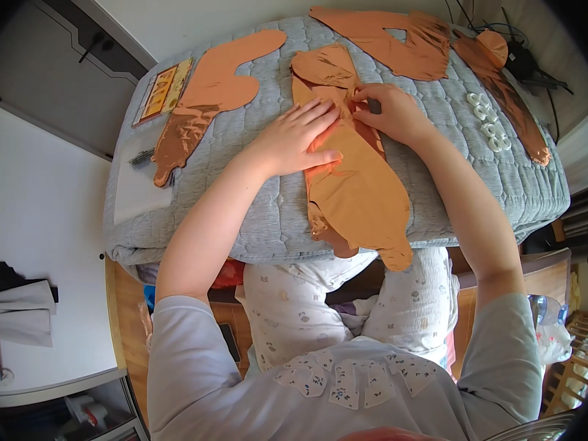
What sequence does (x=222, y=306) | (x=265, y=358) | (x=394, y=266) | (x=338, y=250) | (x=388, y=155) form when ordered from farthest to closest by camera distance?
(x=222, y=306) → (x=265, y=358) → (x=338, y=250) → (x=388, y=155) → (x=394, y=266)

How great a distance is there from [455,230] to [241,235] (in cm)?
32.8

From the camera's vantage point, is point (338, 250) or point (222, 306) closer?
point (338, 250)

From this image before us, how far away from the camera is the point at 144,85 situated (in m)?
0.476

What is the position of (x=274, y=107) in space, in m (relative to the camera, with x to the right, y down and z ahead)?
(-0.033, -0.204, 0.369)

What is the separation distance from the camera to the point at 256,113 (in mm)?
372

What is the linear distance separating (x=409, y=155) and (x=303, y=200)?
0.184 m

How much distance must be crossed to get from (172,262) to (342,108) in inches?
14.31

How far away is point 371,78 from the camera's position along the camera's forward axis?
0.341m

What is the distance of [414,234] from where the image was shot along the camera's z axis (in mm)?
323

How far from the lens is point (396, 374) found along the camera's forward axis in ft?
0.855

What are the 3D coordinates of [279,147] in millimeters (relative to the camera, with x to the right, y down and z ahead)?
(-21, -105, 312)

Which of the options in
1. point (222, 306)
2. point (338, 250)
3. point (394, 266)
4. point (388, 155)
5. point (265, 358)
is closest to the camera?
point (394, 266)

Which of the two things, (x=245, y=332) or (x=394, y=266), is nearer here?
(x=394, y=266)

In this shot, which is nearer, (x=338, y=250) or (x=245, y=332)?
(x=338, y=250)

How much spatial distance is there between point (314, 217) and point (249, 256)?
6.51 inches

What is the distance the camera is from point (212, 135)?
38.5cm

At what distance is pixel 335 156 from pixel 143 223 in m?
0.376

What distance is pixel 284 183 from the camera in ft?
1.110

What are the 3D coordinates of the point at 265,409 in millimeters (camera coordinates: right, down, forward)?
(-31, 217, 190)

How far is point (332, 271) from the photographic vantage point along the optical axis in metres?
0.498

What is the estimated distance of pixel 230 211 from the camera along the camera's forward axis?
29.4 centimetres

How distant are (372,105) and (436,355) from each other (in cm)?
58.0
